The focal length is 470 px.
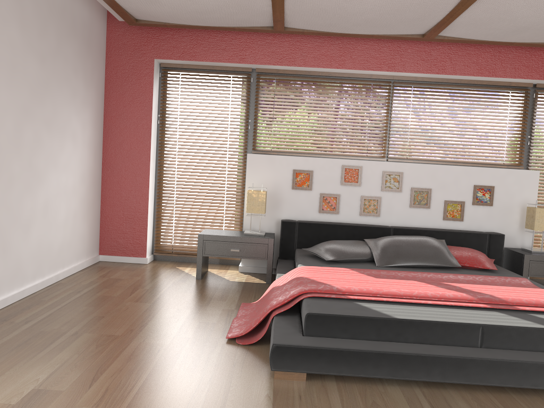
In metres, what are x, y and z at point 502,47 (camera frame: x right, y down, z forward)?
(2.29, -1.55, 4.68)

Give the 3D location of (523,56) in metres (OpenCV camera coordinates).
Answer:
(2.49, -1.46, 4.68)

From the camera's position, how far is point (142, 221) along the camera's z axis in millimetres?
4886

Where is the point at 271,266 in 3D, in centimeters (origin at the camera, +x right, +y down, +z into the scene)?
(0, 58, 434)

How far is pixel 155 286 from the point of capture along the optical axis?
404 centimetres

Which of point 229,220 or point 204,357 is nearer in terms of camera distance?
point 204,357

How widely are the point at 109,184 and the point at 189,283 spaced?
1.47 meters

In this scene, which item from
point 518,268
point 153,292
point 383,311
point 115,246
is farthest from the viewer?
point 115,246

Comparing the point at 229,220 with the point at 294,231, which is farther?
the point at 229,220

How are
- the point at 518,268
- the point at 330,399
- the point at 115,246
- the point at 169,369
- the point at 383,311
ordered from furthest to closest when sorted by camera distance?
the point at 115,246, the point at 518,268, the point at 383,311, the point at 169,369, the point at 330,399

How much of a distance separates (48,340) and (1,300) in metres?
0.75

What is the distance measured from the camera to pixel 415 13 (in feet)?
12.1

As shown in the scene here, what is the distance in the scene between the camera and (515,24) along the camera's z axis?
3761 millimetres

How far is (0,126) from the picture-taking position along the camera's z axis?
3.10 meters

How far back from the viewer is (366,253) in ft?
13.2

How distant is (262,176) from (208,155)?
0.68m

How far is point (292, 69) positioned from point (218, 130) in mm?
1003

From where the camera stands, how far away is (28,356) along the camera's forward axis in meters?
2.46

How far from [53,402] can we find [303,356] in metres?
1.13

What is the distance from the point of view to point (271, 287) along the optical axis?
3.47 metres

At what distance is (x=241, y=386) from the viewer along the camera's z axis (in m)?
2.27

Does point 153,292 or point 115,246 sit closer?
point 153,292

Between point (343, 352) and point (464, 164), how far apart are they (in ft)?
10.8
